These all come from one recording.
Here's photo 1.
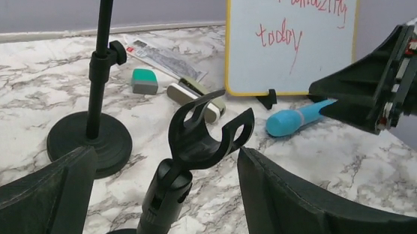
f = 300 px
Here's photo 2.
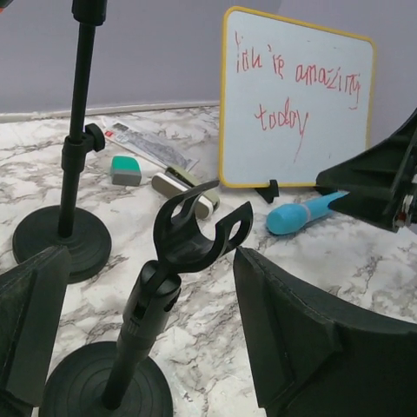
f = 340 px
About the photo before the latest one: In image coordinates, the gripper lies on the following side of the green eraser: right.
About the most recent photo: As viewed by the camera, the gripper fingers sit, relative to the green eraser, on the right.
